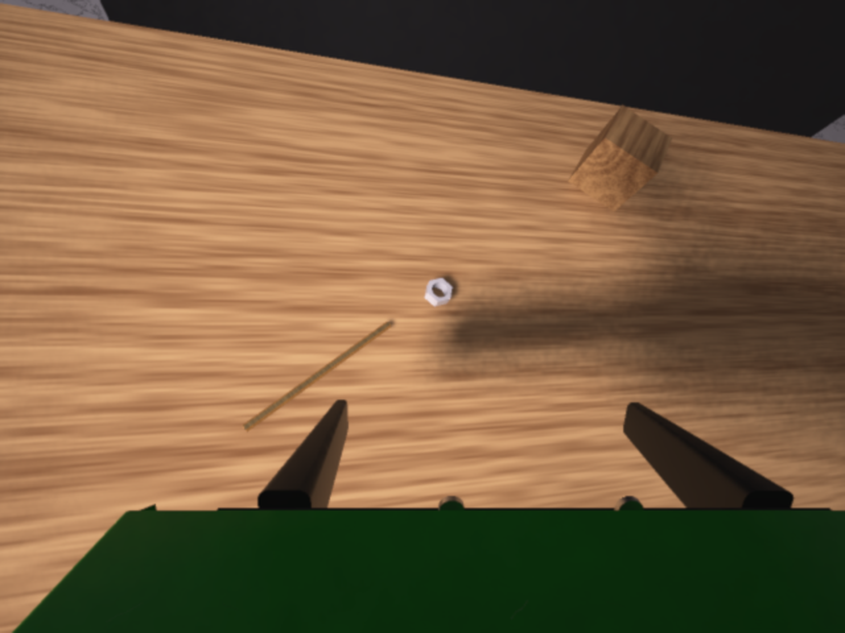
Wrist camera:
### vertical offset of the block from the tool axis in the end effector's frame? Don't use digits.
up nine centimetres

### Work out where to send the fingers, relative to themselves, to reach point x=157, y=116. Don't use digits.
left sixteen centimetres, up eleven centimetres, forward thirteen centimetres

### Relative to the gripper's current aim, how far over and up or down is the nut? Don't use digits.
left one centimetre, up two centimetres

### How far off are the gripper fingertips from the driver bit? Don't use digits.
nine centimetres

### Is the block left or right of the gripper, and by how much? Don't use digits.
right eleven centimetres

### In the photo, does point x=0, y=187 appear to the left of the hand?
yep

